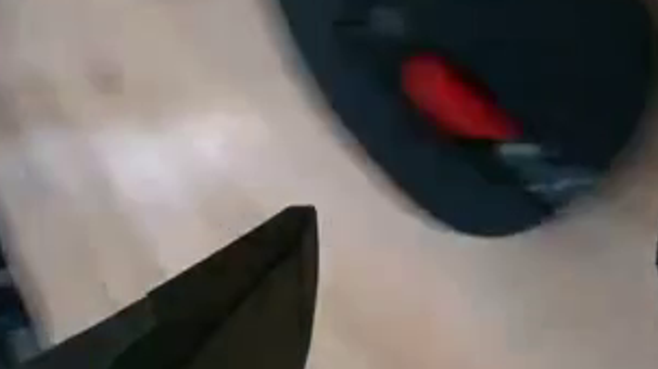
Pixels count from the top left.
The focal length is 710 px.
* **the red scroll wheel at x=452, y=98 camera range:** 11 cm.
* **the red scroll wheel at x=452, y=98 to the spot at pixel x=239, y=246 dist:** 4 cm.
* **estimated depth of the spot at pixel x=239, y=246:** 9 cm.
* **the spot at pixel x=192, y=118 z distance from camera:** 24 cm.
